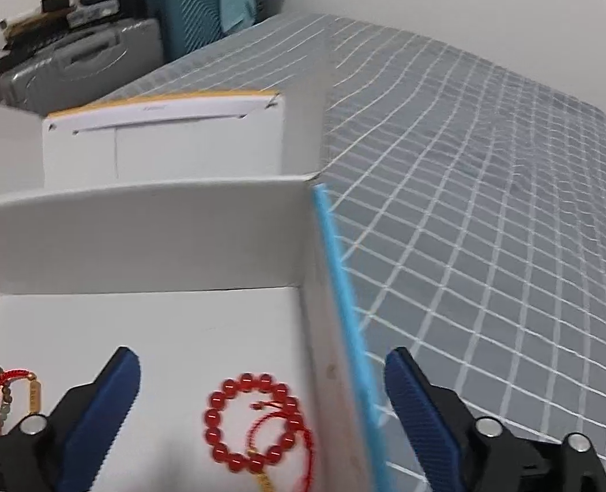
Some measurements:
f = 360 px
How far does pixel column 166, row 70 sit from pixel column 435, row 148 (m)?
~0.618 meters
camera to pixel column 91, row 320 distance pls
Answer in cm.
Somewhere near 26.8 centimeters.
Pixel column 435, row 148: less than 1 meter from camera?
Yes.
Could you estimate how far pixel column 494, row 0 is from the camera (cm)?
I'd estimate 72.8 centimeters.
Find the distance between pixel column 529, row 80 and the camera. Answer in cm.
I'd say 79.6 centimeters.
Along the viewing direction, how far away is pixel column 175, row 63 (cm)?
Pixel column 175, row 63 sits about 75.6 centimeters away.
